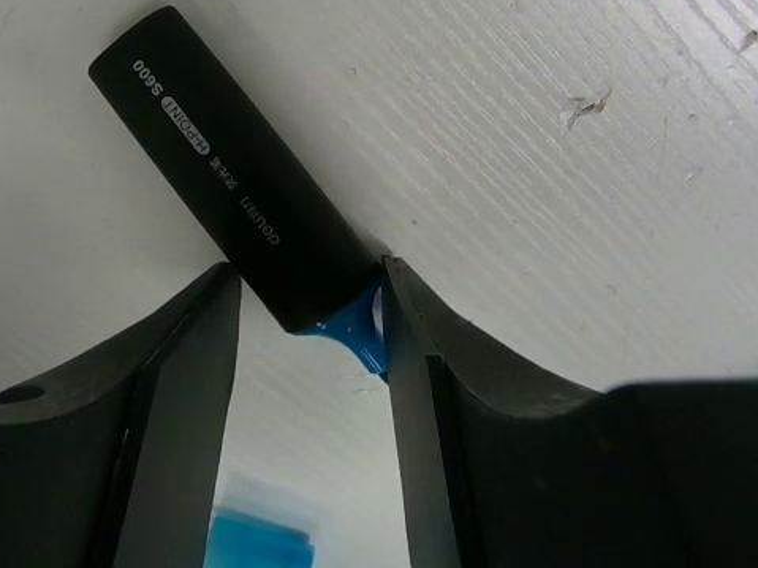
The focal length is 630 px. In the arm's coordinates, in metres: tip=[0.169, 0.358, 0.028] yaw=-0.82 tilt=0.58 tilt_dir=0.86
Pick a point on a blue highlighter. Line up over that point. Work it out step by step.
Blue highlighter: pixel (277, 228)
Spot straight below the gripper: (310, 273)
Offset right in the picture: about -0.006 m
Offset up in the picture: about 0.014 m
Picture right, in the arm's axes = (cos(yaw), sin(yaw)) = (cos(-0.82), sin(-0.82)) = (0.682, -0.731)
Picture up, in the arm's axes = (-sin(yaw), cos(yaw)) = (0.731, 0.682)
Move = offset right * picture right + offset up * picture up = -0.006 * (0.682, -0.731) + 0.014 * (0.731, 0.682) = (0.006, 0.014) m
New position = tip + move = (0.169, 0.358) + (0.006, 0.014) = (0.175, 0.372) m
Length of the move = sqrt(0.006^2 + 0.014^2) = 0.015 m
Lined up before moving (within 0.02 m)? 0.015 < 0.02, so yes
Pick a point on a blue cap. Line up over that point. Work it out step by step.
Blue cap: pixel (242, 540)
Spot straight below the gripper: (310, 273)
Offset right in the picture: about -0.022 m
Offset up in the picture: about -0.085 m
Picture right, in the arm's axes = (cos(yaw), sin(yaw)) = (cos(-0.82), sin(-0.82)) = (0.682, -0.731)
Picture up, in the arm's axes = (-sin(yaw), cos(yaw)) = (0.731, 0.682)
Move = offset right * picture right + offset up * picture up = -0.022 * (0.682, -0.731) + (-0.085) * (0.731, 0.682) = (-0.077, -0.042) m
New position = tip + move = (0.169, 0.358) + (-0.077, -0.042) = (0.092, 0.316) m
Length of the move = sqrt((-0.077)^2 + (-0.042)^2) = 0.088 m
Lined up before moving (within 0.02 m)? 0.088 >= 0.02, so no
